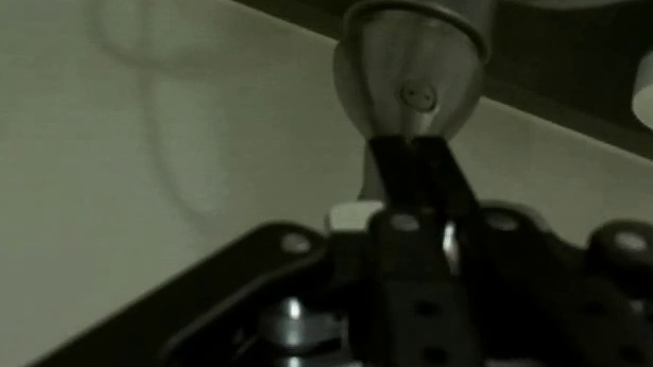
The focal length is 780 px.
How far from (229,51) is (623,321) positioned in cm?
28.0

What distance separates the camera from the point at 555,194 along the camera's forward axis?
377 mm

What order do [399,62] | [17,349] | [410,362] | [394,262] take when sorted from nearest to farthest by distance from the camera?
[410,362]
[394,262]
[399,62]
[17,349]

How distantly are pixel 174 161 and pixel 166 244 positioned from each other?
0.122 ft

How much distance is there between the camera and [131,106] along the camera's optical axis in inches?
13.63

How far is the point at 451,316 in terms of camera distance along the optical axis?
9.9 centimetres

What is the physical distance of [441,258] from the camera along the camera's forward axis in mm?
121

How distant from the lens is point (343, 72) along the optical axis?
25.6 cm

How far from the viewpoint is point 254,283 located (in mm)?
112

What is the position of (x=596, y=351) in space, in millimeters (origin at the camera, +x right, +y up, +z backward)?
(31, -19, -94)

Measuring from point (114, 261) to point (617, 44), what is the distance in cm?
24.4

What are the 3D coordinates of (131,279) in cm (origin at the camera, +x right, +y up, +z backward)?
(-8.6, -4.2, -34.1)

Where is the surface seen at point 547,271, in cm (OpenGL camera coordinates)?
(3.1, -1.2, -11.3)

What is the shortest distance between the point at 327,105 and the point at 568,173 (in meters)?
0.119

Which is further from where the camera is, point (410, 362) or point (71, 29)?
point (71, 29)

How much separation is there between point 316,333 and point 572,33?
26.9 cm

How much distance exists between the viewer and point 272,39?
359mm

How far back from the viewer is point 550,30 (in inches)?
13.85

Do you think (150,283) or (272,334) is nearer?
(272,334)

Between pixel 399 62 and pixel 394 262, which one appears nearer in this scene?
pixel 394 262

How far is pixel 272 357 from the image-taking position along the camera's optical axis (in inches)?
4.92

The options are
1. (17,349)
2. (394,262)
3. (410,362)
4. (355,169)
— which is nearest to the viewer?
(410,362)

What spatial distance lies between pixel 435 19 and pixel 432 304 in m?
0.157
